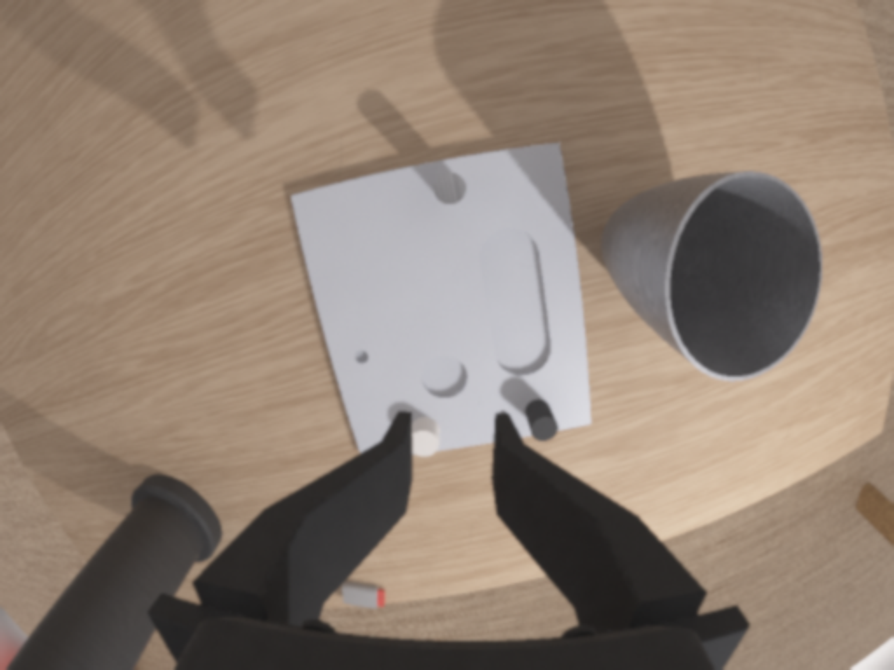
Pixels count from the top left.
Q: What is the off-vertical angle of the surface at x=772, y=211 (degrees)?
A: 2
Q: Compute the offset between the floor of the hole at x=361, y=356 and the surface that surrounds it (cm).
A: 0.4
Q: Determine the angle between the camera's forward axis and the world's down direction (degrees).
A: 18
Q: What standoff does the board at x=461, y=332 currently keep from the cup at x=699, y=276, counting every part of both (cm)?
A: 1.5
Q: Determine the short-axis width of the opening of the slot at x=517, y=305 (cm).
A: 3.4
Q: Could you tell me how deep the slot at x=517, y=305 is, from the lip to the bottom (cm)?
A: 0.5
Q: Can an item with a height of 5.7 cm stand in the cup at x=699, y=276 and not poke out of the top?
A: Yes.
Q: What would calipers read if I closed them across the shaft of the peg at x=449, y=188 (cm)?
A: 1.5
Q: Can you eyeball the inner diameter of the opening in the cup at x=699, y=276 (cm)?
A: 8.0
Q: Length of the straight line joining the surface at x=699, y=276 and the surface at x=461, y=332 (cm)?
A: 14.6
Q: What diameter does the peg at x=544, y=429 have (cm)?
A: 1.6
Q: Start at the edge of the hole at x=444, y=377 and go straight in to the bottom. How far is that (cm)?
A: 0.5
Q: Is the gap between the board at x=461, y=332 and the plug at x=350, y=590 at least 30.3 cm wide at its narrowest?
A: No.
